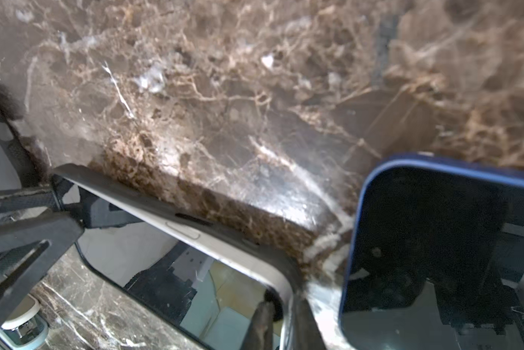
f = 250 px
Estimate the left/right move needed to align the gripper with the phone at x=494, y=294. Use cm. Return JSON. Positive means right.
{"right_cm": 5.7}
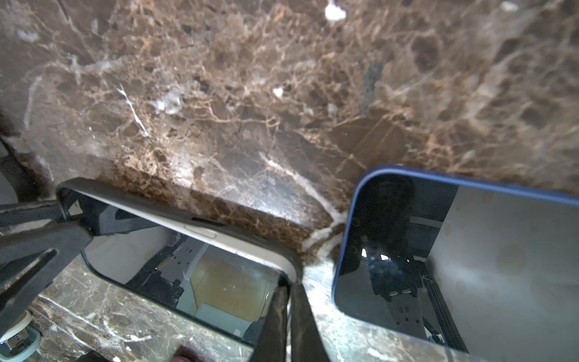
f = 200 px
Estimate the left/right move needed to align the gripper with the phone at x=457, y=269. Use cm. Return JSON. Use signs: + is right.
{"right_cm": 6.4}
